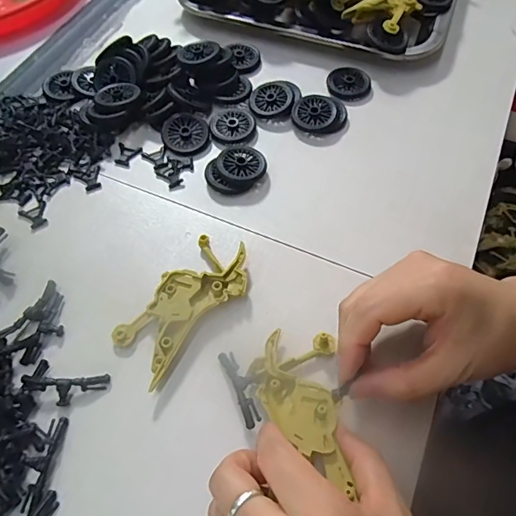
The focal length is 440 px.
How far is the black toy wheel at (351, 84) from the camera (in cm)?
39.6
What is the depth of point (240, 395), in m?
0.25
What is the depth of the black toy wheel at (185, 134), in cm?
36.2
